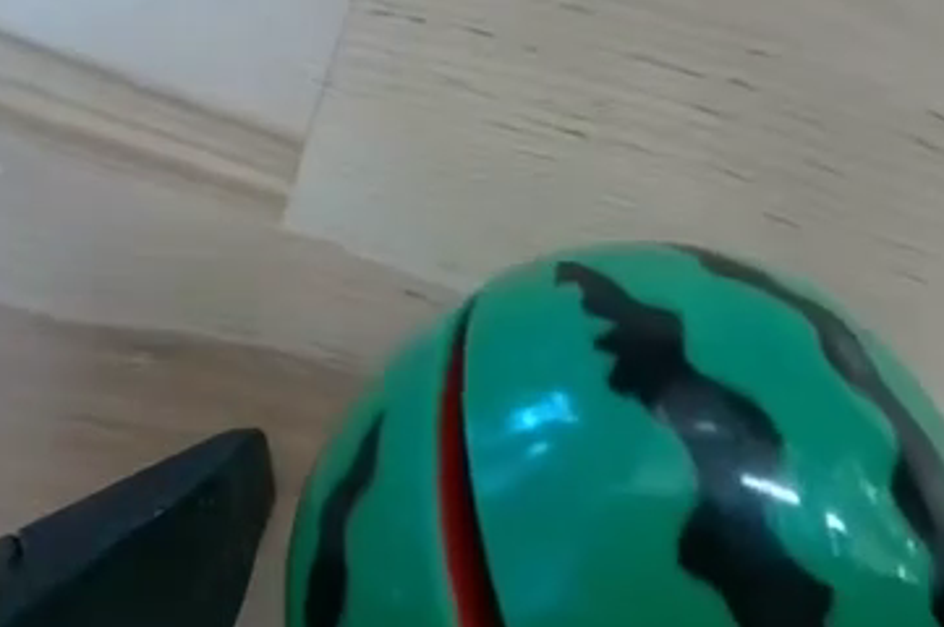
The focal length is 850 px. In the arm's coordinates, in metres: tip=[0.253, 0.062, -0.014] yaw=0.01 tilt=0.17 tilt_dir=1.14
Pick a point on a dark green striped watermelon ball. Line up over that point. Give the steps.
Dark green striped watermelon ball: pixel (641, 539)
Where the gripper would land: (595, 474)
Gap right in the image: about -0.004 m
Gap up in the image: about 0.013 m (as if seen from straight overhead; perspective puts the point's pixel below the landing spot)
Image right, in the arm's axes = (cos(yaw), sin(yaw)) = (cos(0.01), sin(0.01)) = (1.000, 0.010)
Image up, in the arm's axes = (-sin(yaw), cos(yaw)) = (-0.010, 1.000)
Move = gap right * image right + gap up * image up = -0.004 * (1.000, 0.010) + 0.013 * (-0.010, 1.000) = (-0.004, 0.013) m
Goal = tip + move = (0.253, 0.062) + (-0.004, 0.013) = (0.249, 0.075) m
Distance to move = sqrt((-0.004)^2 + 0.013^2) = 0.014 m
Lined up already (within 0.02 m)? 0.014 < 0.02, so yes
